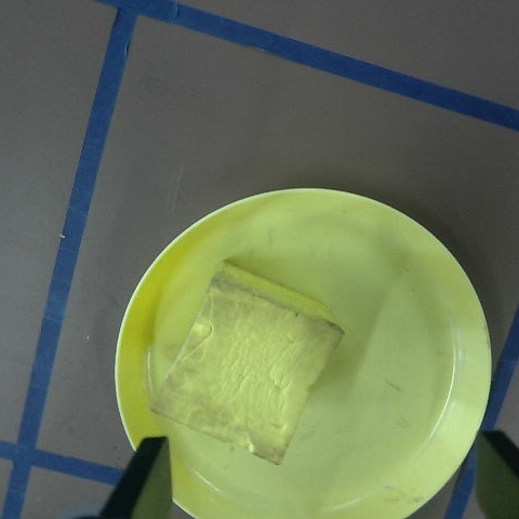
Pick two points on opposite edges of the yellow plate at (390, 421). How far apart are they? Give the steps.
Physical size ≈ 18.5 cm
Edge pixels: (117, 354), (489, 354)
Size in pixels = 489 - 117 = 372 px
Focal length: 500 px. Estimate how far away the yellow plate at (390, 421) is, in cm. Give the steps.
Depth = focal length · physical size / size in pixels = 500 · 18.5 / 372 = 24.9 cm
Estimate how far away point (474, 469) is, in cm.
27.8
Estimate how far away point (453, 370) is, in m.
0.263
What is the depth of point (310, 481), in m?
0.270
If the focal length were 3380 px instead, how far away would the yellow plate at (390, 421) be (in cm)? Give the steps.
Depth = focal length · physical size / size in pixels = 3380 · 18.5 / 372 = 168.1 cm
